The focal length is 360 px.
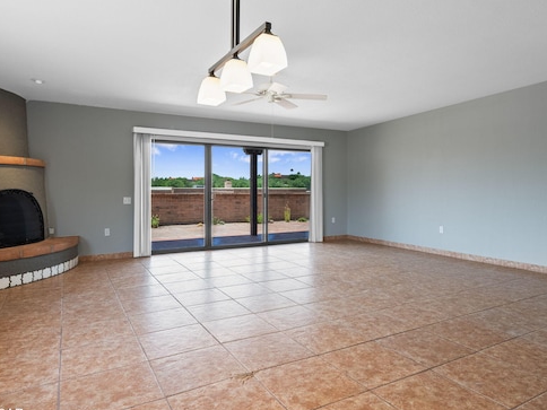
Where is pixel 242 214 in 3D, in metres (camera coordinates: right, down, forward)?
(-0.71, 0.20, 8.40)

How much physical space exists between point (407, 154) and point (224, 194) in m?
3.86

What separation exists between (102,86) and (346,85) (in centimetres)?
323

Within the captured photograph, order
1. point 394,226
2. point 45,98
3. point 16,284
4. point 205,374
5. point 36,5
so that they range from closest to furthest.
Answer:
point 205,374 < point 36,5 < point 16,284 < point 45,98 < point 394,226

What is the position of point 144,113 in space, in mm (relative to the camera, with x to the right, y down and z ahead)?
(-2224, -1584, 6277)

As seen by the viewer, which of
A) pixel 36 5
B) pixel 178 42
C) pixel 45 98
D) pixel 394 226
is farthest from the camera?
pixel 394 226

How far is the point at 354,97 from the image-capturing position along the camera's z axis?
531 cm

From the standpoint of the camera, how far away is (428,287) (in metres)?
4.14

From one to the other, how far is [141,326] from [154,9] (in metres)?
2.56

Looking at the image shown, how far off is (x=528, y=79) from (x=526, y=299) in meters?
2.79

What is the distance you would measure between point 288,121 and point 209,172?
72.6 inches

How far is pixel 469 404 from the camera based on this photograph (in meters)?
1.91

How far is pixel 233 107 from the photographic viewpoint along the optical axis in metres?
5.91

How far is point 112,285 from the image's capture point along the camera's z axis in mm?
4428

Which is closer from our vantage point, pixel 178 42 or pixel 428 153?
pixel 178 42

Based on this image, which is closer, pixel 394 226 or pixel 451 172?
pixel 451 172

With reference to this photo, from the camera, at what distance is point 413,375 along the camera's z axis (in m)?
2.21

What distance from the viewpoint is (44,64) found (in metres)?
4.05

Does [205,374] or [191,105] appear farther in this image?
[191,105]

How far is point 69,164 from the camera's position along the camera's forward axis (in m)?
5.80

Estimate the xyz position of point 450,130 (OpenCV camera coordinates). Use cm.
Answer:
(296, -125, 592)

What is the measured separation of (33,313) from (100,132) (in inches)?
134

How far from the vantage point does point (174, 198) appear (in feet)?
26.2
